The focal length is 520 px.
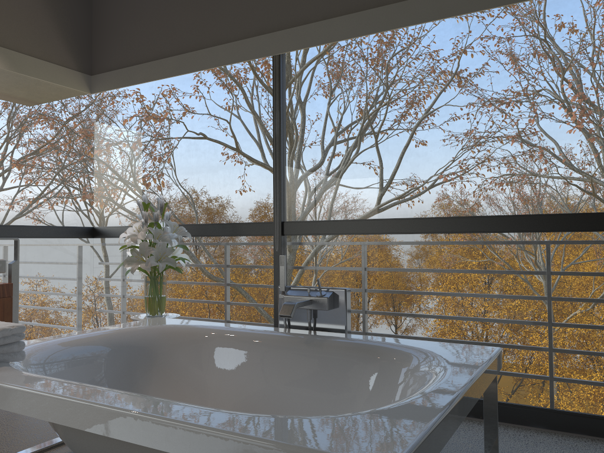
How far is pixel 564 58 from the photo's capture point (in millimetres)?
14454

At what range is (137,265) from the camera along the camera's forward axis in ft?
10.5

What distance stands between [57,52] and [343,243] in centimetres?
374

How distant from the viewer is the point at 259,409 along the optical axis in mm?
2405

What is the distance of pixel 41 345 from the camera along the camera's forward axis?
7.66 feet

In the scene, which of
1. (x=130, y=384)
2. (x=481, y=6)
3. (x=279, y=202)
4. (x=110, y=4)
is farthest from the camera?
(x=110, y=4)

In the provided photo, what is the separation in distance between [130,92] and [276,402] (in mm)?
5553

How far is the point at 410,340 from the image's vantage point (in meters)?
2.35

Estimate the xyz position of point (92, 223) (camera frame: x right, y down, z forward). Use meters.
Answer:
(-13.62, 0.17, 33.97)

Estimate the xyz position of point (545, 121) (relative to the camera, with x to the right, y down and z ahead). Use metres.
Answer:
(2.02, -0.83, 4.35)

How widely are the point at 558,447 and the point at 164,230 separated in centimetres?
240

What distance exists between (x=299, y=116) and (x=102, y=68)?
1967mm

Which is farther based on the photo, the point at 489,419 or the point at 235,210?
the point at 235,210

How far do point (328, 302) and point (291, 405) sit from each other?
0.51 meters

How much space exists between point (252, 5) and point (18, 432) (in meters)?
2.91

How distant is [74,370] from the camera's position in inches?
94.4

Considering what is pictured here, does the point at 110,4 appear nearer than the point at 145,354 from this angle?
No

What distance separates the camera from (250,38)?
139 inches

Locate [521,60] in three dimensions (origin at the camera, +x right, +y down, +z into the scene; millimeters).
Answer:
(5193, -3801, 12363)

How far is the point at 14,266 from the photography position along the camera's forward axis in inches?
135

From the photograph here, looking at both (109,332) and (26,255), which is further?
(26,255)

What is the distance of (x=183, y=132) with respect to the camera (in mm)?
6229

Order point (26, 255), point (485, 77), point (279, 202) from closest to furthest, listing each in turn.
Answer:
point (279, 202) < point (485, 77) < point (26, 255)
